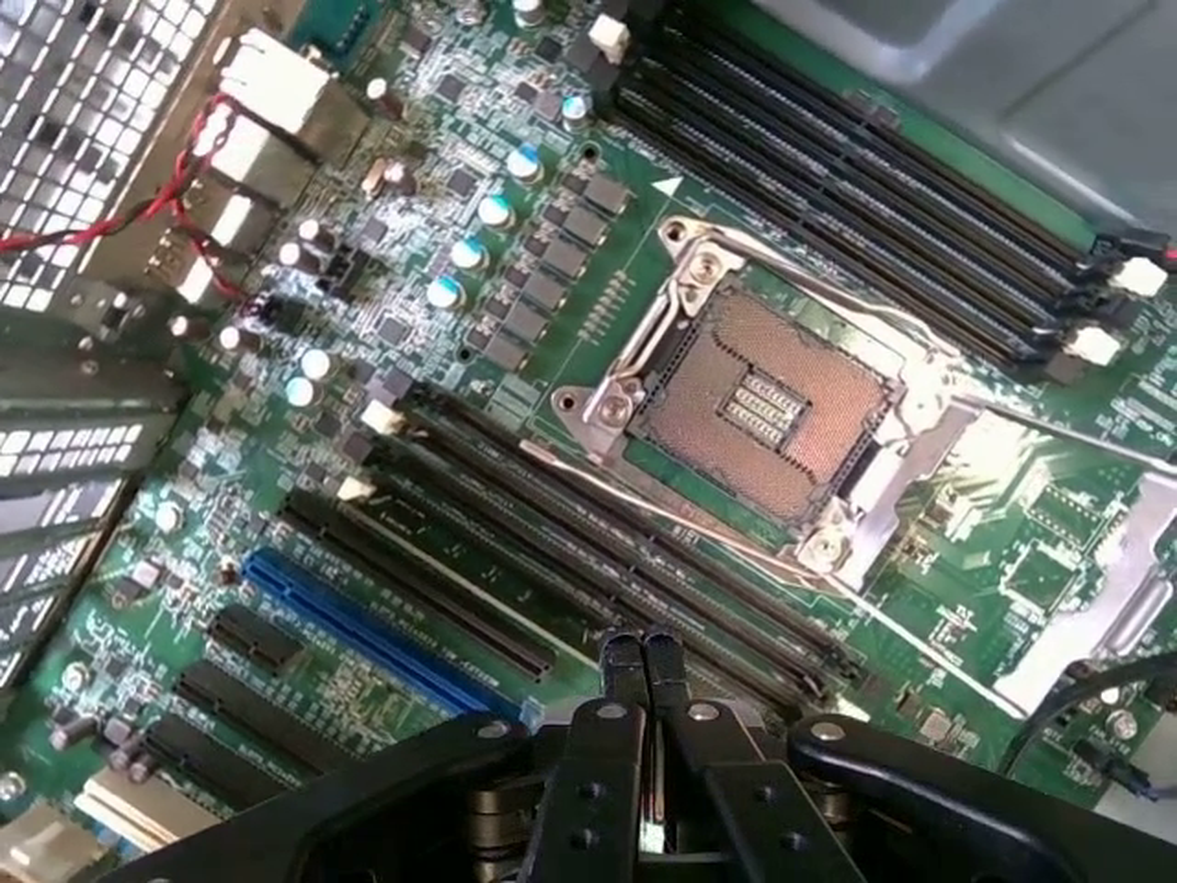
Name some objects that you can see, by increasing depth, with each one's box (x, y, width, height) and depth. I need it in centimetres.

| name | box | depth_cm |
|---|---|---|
| black cable | [997, 651, 180, 125] | 17.7 |
| red wire | [0, 94, 245, 204] | 18.1 |
| black cable | [0, 96, 235, 162] | 18.5 |
| green motherboard | [0, 0, 1177, 815] | 20.7 |

